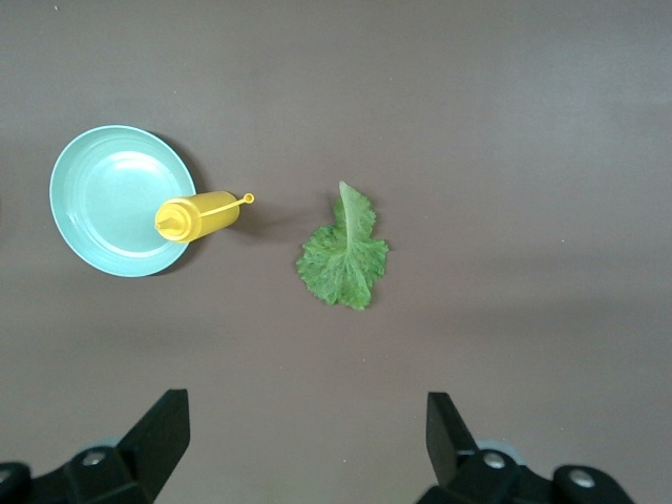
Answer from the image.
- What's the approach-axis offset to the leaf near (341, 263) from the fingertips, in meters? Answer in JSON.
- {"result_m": 0.385}
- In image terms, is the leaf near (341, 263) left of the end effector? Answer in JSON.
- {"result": false}
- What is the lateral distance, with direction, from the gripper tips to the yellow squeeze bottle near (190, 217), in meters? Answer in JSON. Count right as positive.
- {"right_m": -0.134}
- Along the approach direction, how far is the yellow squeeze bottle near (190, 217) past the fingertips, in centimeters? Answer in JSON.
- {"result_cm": 25.1}
